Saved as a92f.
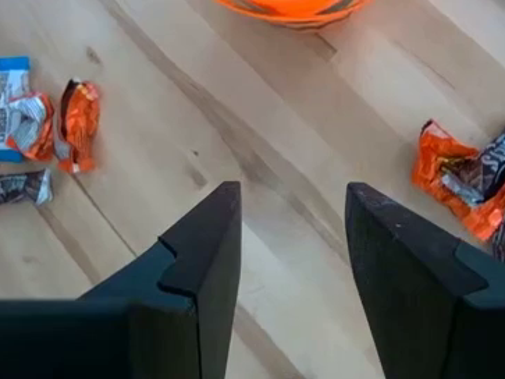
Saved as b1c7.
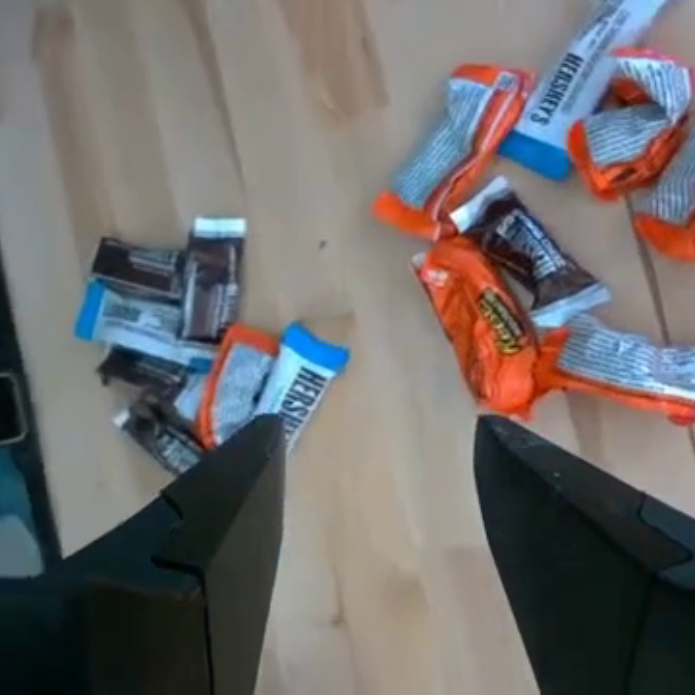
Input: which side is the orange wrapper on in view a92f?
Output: left
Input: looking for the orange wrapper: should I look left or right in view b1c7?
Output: right
